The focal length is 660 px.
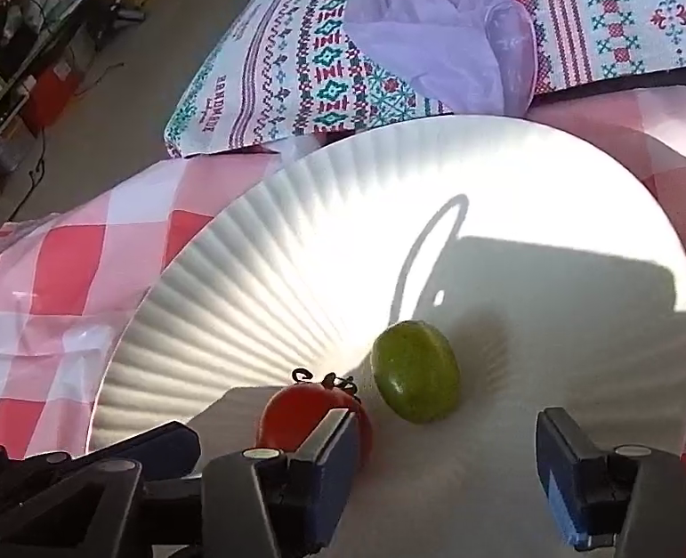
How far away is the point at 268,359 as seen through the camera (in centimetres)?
25.4

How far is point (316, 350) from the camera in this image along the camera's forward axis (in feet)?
0.828

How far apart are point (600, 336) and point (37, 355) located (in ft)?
1.017

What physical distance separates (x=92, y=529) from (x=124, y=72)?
1915 millimetres

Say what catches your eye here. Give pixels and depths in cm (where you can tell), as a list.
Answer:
- red tomato (300, 412)
- white ribbed plate (239, 270): 27.1 cm
- green fruit (415, 371): 20.5 cm

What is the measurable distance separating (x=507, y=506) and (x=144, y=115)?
1490 mm

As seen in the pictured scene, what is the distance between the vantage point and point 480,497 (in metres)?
0.180

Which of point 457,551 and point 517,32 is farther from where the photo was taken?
point 517,32

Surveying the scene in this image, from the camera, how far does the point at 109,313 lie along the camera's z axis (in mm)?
339

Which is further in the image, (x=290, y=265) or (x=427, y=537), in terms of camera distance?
(x=290, y=265)

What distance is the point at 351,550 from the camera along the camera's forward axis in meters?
0.189

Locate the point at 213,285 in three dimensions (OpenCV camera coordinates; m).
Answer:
(-0.054, 0.003, 0.270)

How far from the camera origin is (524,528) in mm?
157

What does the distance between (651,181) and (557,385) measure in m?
0.099

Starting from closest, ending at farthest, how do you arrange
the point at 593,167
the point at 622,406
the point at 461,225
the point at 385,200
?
1. the point at 622,406
2. the point at 593,167
3. the point at 461,225
4. the point at 385,200

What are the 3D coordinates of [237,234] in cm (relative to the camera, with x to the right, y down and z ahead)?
(-4.5, -1.9, 27.7)

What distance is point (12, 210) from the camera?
152.4 centimetres

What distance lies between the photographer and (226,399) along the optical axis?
247mm
